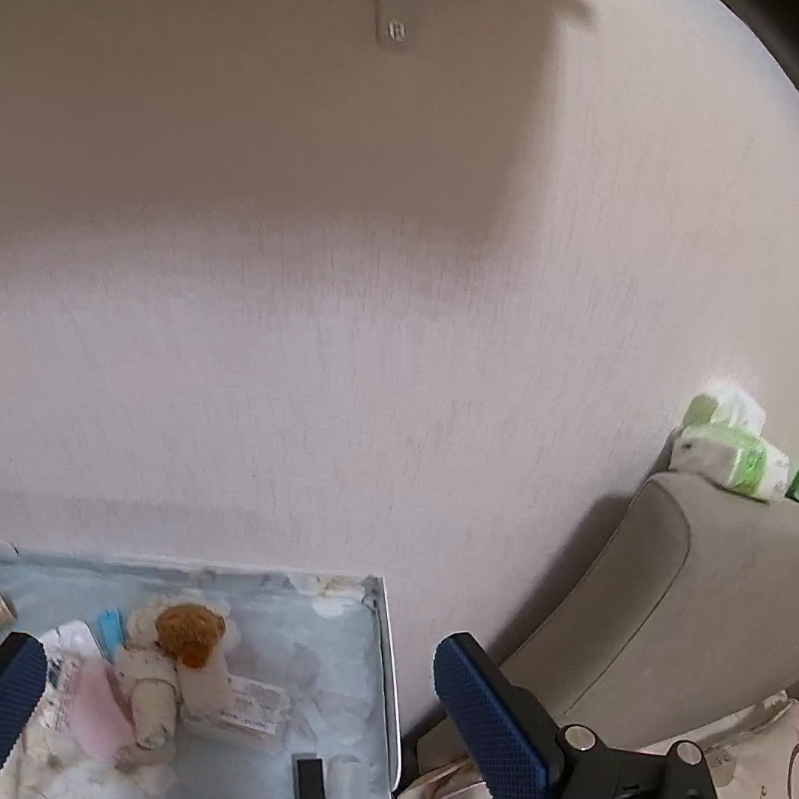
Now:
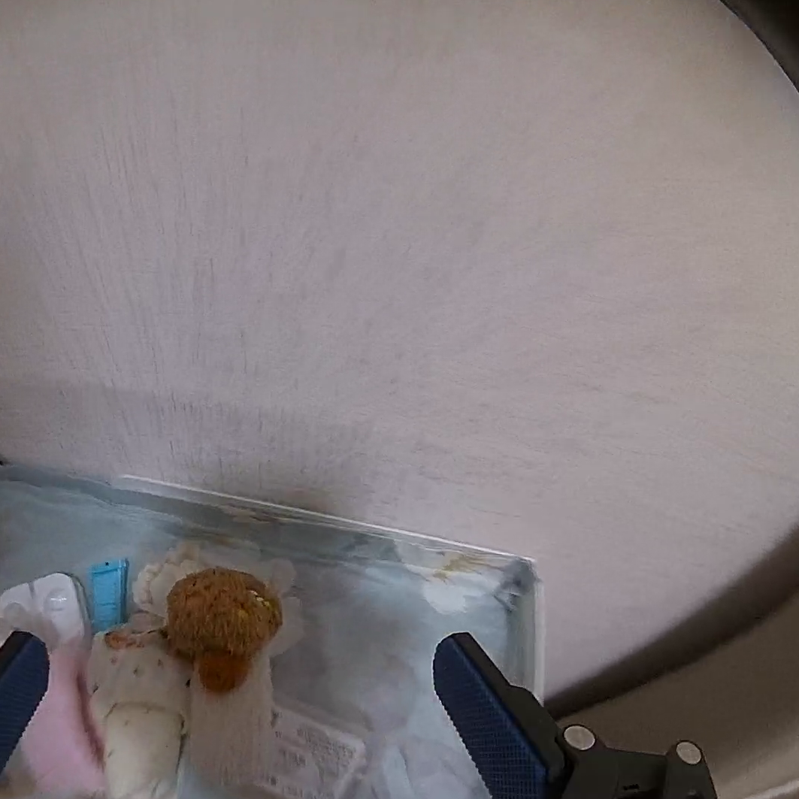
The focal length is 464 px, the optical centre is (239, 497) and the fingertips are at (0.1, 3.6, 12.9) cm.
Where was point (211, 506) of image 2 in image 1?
[171, 568]
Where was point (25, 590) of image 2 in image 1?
[54, 634]
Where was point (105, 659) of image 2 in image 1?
[125, 656]
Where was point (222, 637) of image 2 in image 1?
[193, 635]
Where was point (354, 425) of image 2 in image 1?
[254, 511]
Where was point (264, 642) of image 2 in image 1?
[219, 639]
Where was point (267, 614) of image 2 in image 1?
[217, 623]
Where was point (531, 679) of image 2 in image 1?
[393, 650]
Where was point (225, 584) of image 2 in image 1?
[189, 609]
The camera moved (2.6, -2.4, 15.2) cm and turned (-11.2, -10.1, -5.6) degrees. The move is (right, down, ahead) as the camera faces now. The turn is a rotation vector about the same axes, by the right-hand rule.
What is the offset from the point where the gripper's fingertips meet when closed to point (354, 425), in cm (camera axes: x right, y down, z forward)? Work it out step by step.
Same point in image 1: (254, 511)
Lens distortion: too large to triangulate
Depth by eye ≈ 18.6 cm
Right of the camera ≈ 4.8 cm
Down from the camera ≈ -3.0 cm
From the fingertips = (right, down, depth) - fingertips = (4.8, -3.0, 18.6) - (0.1, 3.6, 12.9) = (4.7, -6.6, 5.7) cm
Between the fingers? no
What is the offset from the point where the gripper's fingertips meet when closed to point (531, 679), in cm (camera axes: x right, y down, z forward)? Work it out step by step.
Same point in image 1: (393, 650)
Lens distortion: too large to triangulate
Depth by eye ≈ 19.5 cm
Right of the camera ≈ 15.5 cm
Down from the camera ≈ 9.6 cm
From the fingertips = (right, down, depth) - fingertips = (15.5, 9.6, 19.5) - (0.1, 3.6, 12.9) = (15.4, 6.0, 6.6) cm
Between the fingers? no
